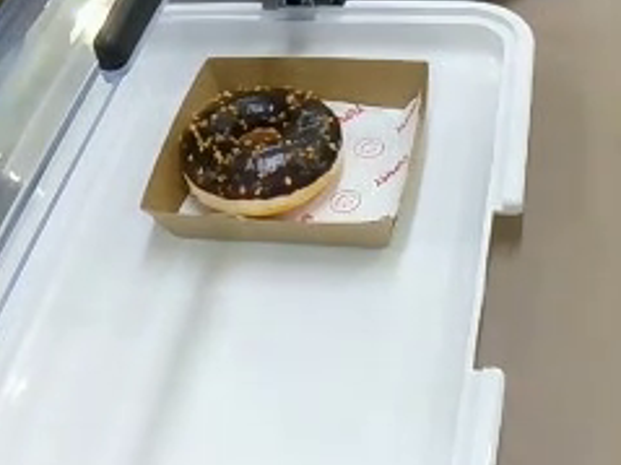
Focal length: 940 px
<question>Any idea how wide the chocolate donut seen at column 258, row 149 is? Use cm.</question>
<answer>Roughly 9 cm</answer>
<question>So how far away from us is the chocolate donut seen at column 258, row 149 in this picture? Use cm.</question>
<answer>Roughly 52 cm</answer>
